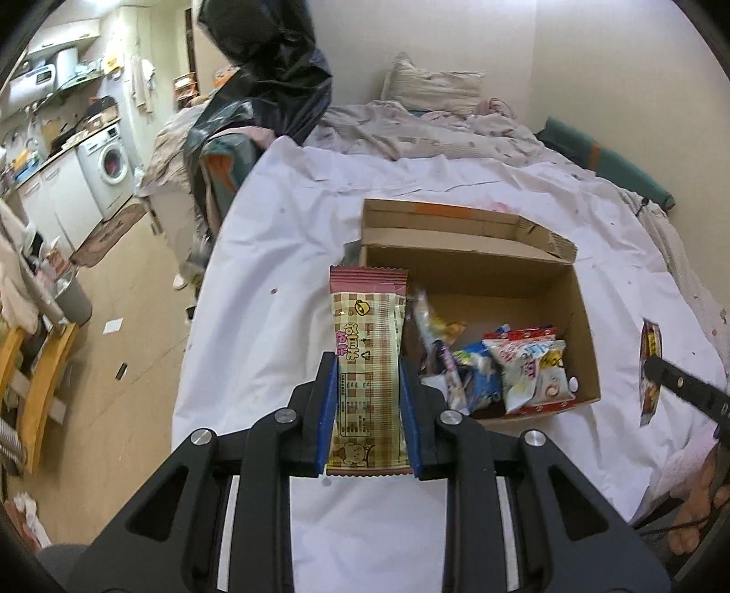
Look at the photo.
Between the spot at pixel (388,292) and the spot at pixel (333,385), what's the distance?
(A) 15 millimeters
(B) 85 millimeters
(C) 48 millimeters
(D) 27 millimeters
C
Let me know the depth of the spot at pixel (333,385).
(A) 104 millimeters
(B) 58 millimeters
A
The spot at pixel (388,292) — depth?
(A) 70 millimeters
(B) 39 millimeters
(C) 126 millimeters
C
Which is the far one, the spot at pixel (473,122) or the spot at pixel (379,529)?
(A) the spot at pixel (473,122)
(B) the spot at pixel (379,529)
A
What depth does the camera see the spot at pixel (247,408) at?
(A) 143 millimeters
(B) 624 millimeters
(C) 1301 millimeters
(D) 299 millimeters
D
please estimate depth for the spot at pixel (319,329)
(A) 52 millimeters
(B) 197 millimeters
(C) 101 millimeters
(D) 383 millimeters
D
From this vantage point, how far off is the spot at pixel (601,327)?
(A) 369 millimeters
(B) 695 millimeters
A
